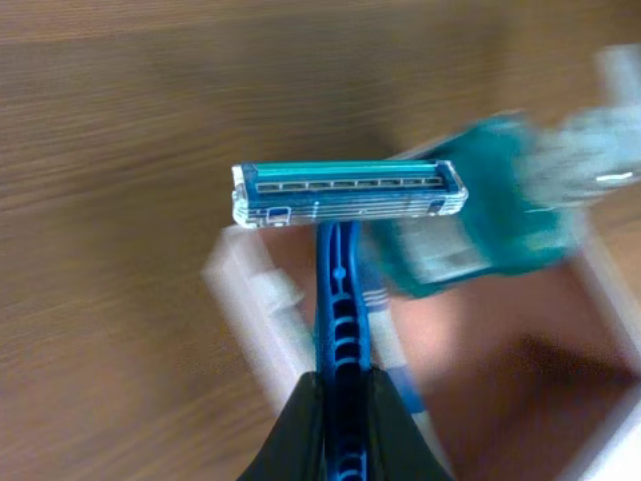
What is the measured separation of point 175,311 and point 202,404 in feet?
0.179

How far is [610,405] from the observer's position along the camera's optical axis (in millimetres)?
253

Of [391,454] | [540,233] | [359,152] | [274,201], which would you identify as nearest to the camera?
[391,454]

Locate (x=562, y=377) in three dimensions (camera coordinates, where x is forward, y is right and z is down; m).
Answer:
(0.309, 0.181, 0.102)

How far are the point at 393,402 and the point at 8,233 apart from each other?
24.6 centimetres

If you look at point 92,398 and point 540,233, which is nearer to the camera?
point 540,233

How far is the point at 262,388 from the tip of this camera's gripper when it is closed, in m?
0.179

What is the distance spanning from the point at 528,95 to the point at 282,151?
26.1 centimetres

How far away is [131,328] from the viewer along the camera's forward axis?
248 millimetres

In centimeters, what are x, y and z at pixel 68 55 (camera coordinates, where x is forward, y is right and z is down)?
(27.6, -15.5, -11.4)

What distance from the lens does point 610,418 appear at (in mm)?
241

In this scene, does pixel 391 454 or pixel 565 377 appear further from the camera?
pixel 565 377

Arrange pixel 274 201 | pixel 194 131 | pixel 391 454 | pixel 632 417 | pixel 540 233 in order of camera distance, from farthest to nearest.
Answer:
pixel 194 131, pixel 632 417, pixel 540 233, pixel 274 201, pixel 391 454

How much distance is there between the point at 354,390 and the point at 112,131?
0.817 ft

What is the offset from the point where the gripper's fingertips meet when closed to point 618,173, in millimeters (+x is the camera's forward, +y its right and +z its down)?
(55, 103, -59)

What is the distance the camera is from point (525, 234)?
18.9 cm

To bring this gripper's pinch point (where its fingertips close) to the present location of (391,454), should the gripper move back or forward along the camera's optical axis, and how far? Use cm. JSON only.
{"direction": "back", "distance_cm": 3.5}

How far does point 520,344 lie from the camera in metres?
0.326

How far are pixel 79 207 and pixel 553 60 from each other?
453 mm

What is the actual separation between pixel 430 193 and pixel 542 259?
0.415 feet

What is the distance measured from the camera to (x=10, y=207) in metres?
0.245

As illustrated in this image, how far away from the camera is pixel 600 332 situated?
10.60 inches

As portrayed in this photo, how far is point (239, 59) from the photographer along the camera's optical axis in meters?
0.314

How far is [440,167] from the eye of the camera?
9.6 centimetres

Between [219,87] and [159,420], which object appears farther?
[219,87]

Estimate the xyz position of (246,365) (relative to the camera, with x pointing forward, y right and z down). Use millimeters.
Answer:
(262, -44, 74)

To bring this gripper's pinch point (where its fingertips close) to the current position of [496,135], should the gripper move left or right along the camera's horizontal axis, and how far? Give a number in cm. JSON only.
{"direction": "right", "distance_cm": 7.4}
